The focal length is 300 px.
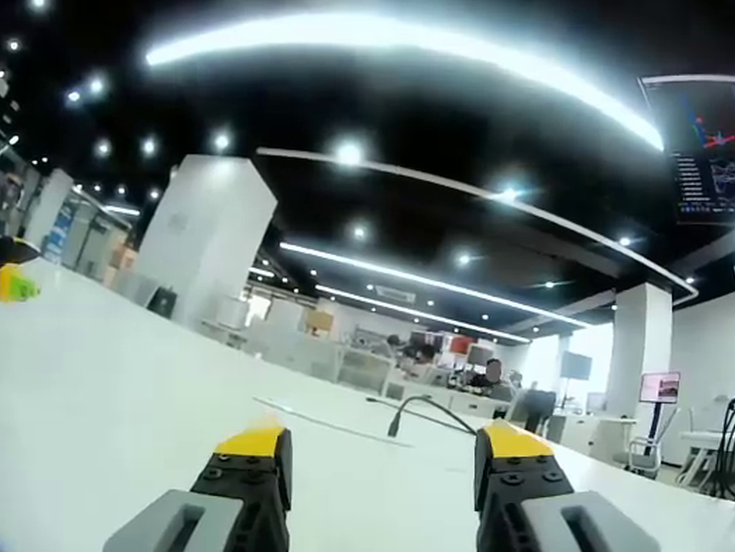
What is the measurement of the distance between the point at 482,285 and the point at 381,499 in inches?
210.20

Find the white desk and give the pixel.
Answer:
(98, 392)

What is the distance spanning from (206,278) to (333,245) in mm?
2810

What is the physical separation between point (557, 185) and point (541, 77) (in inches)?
59.75

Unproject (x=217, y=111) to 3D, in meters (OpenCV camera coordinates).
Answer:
(-1.757, -1.923, 2.746)

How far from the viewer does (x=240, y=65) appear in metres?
2.077

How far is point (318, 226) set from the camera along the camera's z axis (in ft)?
16.316

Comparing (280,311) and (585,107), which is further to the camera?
(280,311)

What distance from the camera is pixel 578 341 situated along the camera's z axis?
512.5 cm

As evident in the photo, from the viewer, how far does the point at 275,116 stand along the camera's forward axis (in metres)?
2.740

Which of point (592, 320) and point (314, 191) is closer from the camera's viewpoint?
point (314, 191)

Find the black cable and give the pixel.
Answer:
(395,425)

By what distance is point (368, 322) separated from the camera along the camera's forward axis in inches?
219.48

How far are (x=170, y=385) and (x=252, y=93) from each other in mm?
3035

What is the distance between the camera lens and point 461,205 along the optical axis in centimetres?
331.6

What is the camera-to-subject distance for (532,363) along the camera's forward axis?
5.257m

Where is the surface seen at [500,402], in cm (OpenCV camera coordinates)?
(117.6, 112.4, 227.4)

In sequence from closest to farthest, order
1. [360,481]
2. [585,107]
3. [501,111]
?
[360,481]
[585,107]
[501,111]

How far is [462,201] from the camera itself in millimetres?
3233
